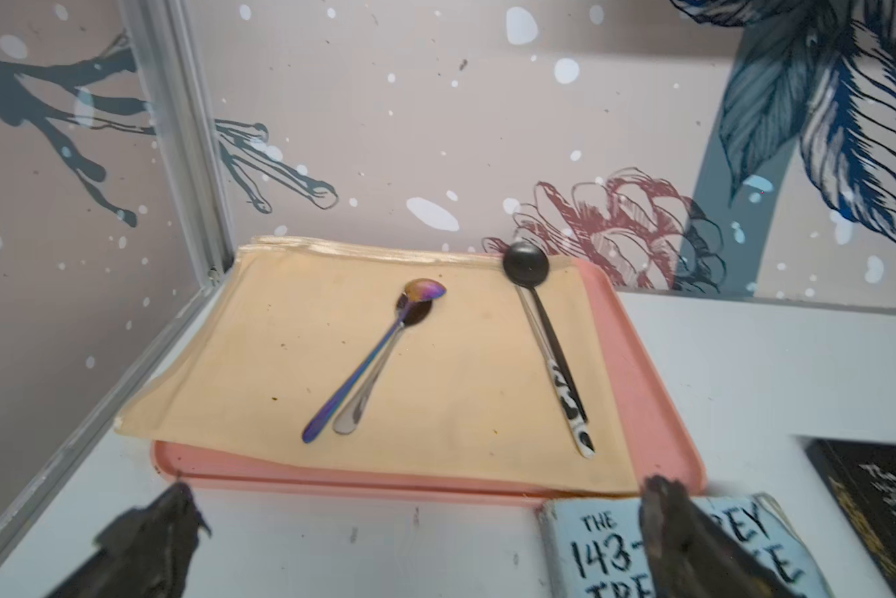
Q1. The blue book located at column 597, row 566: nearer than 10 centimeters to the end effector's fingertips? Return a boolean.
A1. False

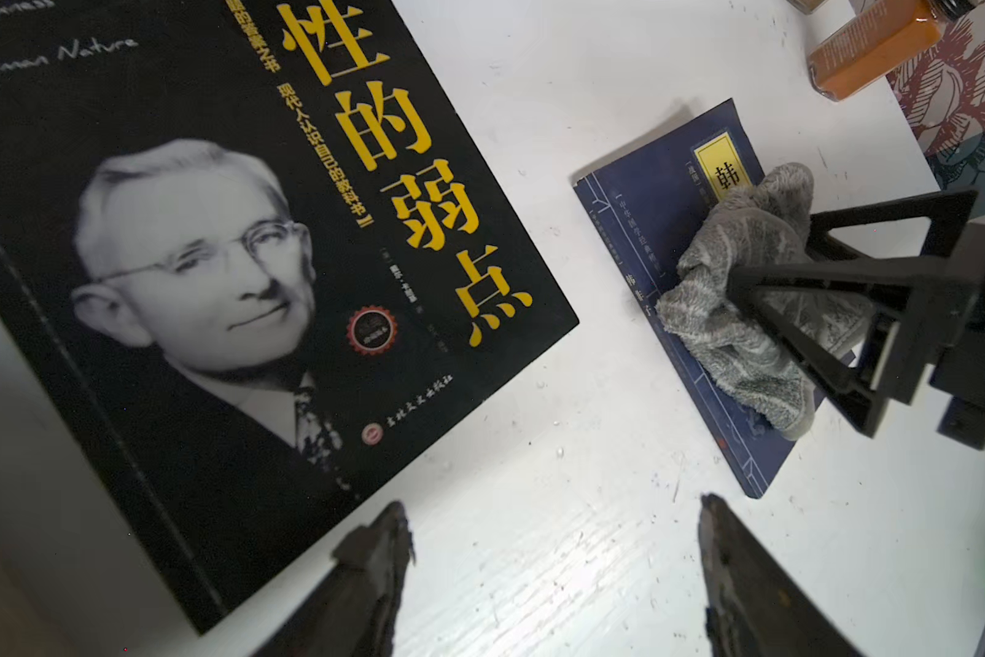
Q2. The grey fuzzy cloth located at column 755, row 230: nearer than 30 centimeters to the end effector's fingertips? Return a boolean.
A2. True

